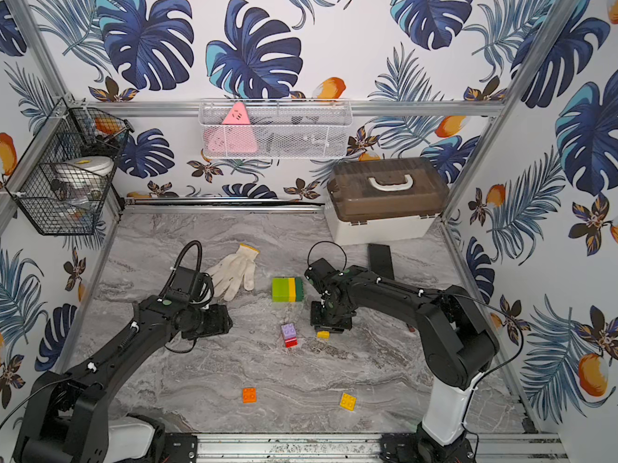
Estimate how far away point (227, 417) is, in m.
0.816
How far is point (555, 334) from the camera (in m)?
0.800
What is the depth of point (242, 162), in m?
1.158
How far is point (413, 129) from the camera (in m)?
1.022
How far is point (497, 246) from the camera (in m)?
1.004
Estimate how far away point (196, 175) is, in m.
1.211
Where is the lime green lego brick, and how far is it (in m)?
(280, 286), 0.996 m
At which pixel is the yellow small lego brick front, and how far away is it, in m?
(348, 401), 0.829 m
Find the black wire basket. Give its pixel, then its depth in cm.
(63, 180), 82.2 cm
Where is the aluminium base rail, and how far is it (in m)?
(165, 457), 0.751 m
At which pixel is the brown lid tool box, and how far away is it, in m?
(386, 198), 0.997 m
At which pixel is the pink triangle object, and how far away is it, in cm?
(235, 136), 88.5 cm
